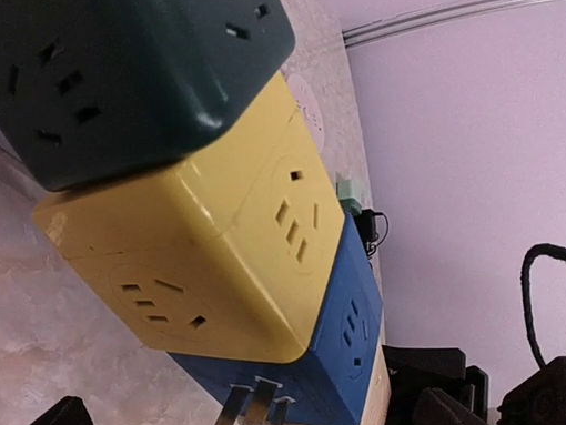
- If a cloth were dragged sideways across the view toward the left, which would be the final one it met, the yellow plastic socket cube @ (209, 249) or the blue block @ (325, 382)?
- The yellow plastic socket cube.
- Suppose a light puff of air blows the yellow plastic socket cube @ (209, 249) slightly toward the camera's right. Do the yellow plastic socket cube @ (209, 249) and the blue block @ (325, 382) end up further apart or closer together?
- Closer together.
